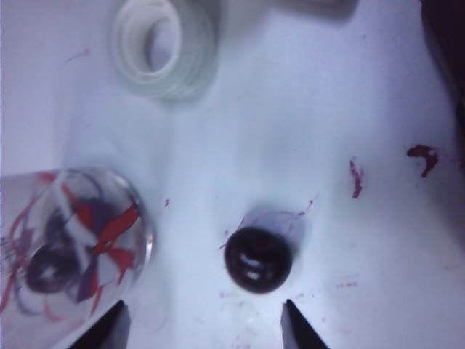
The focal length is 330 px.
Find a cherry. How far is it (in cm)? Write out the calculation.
Pixel: (257, 259)
Opposite edges: (225, 247), (288, 273)
Size in pixels = √((288 − 225)² + (273 − 247)²) = 68 px
True size ≈ 2.7 cm
Depth = focal length × true size / size in pixels = 330 × 2.7 / 68 = 13.1 cm
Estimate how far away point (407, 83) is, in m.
0.118
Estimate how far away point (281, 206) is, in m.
0.143
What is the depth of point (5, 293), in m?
0.108
